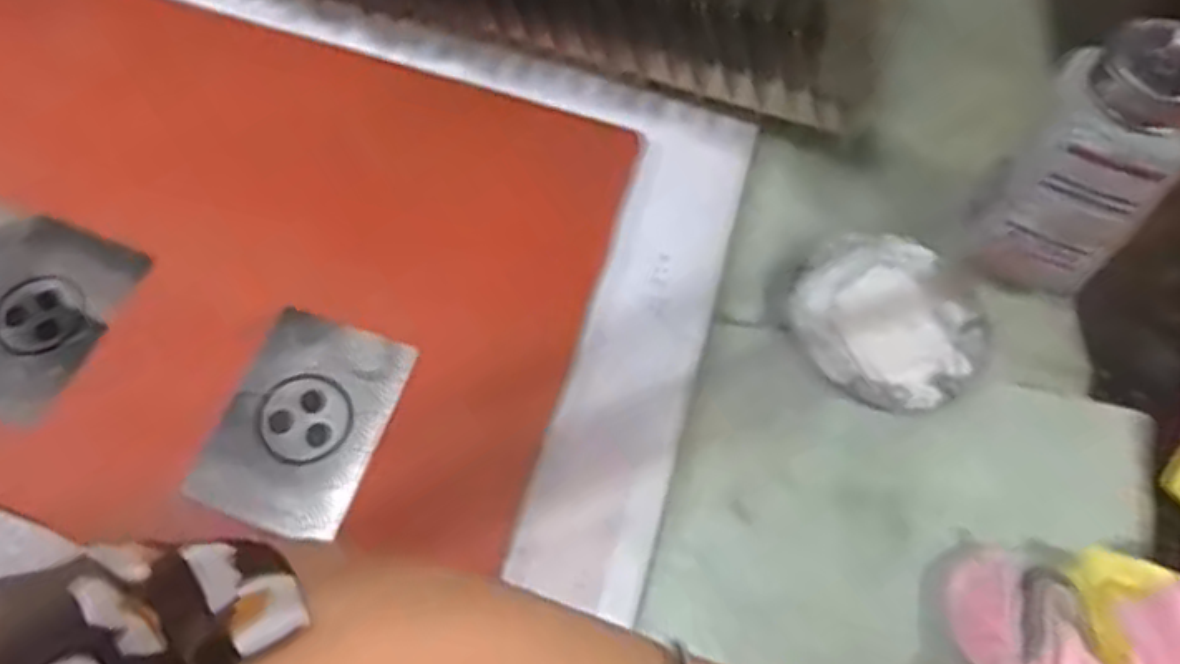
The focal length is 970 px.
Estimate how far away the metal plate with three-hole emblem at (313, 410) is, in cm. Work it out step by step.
Edges: (349, 325), (253, 531)
Actual size ≈ 9.1 cm
Size in pixels = √((349 - 253)² + (531 - 325)²) = 227 px
Depth = focal length × actual size / size in pixels = 970 × 9.1 / 227 = 38.9 cm
